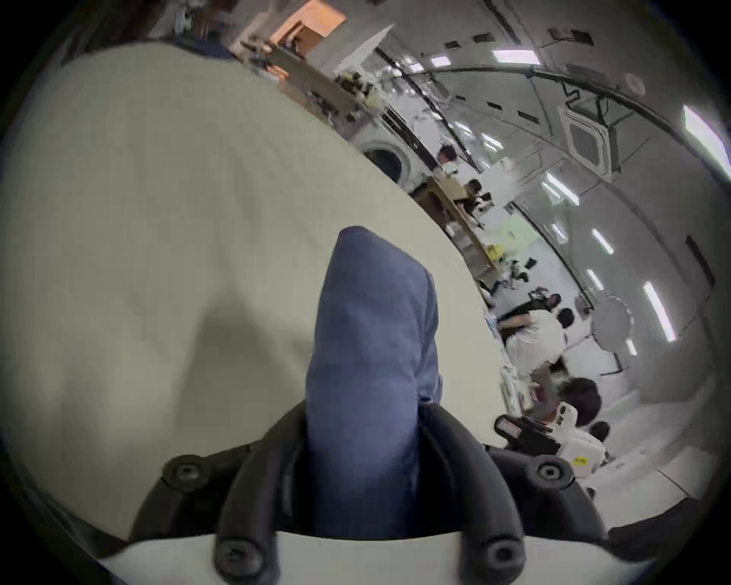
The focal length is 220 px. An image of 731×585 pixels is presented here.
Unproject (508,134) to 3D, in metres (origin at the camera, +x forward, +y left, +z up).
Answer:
(4.867, -4.721, 5.250)

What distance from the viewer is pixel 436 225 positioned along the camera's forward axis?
1226mm

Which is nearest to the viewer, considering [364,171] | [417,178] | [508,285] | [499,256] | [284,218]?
[284,218]

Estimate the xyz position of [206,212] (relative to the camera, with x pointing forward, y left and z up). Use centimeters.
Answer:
(15.8, 14.8, 7.5)

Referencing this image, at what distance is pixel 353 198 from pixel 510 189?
738.0 cm

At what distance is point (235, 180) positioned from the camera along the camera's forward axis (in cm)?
20.2

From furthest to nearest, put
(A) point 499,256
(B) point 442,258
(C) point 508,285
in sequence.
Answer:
(C) point 508,285, (A) point 499,256, (B) point 442,258

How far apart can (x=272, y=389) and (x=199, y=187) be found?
203 millimetres

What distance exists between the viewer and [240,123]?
0.262m

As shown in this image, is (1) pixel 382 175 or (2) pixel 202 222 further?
(1) pixel 382 175

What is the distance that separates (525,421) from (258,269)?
429mm

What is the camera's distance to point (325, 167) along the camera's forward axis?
42.4 centimetres

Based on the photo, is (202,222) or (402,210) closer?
(202,222)

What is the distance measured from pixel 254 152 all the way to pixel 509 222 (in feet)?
19.840

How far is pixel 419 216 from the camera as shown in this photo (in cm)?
93.6

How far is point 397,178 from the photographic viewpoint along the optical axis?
4.753 feet

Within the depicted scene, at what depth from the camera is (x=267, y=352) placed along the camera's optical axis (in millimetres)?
151

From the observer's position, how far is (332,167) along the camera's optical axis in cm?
46.0

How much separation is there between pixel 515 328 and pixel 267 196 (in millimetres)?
2169

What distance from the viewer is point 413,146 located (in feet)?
4.015

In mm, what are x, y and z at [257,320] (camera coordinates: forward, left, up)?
(157, 85, -22)

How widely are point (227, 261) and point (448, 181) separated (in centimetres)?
225.5

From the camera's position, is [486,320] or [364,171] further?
[486,320]
